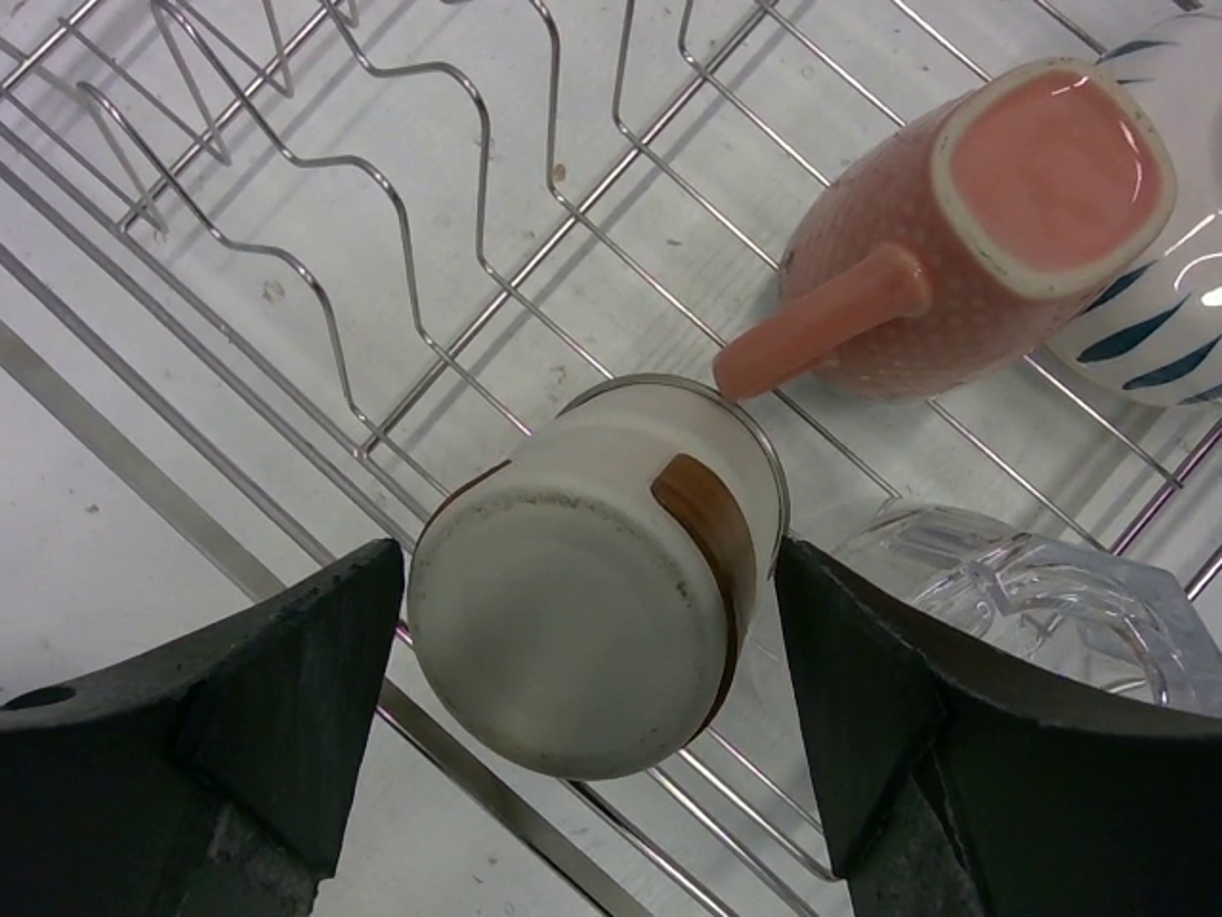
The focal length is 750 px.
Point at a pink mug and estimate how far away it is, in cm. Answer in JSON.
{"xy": [986, 220], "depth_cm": 13.8}
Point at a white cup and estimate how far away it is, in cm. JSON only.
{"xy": [587, 581], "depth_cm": 13.5}
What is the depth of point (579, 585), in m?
0.14
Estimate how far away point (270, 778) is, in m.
0.09
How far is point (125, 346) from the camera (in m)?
0.26
